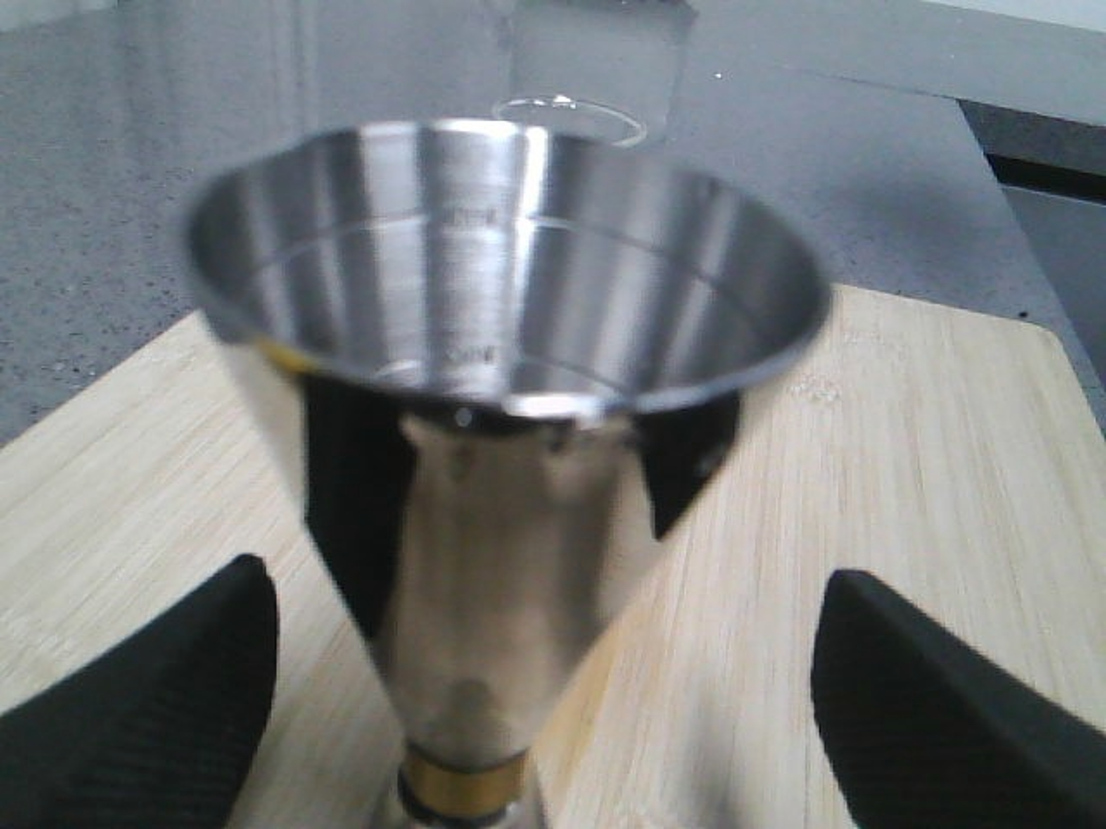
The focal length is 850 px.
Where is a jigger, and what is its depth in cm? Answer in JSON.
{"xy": [496, 329], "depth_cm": 11.8}
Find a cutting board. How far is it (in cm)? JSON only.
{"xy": [927, 453], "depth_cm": 24.8}
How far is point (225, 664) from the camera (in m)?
0.10
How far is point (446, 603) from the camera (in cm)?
7.1
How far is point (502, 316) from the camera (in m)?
0.12
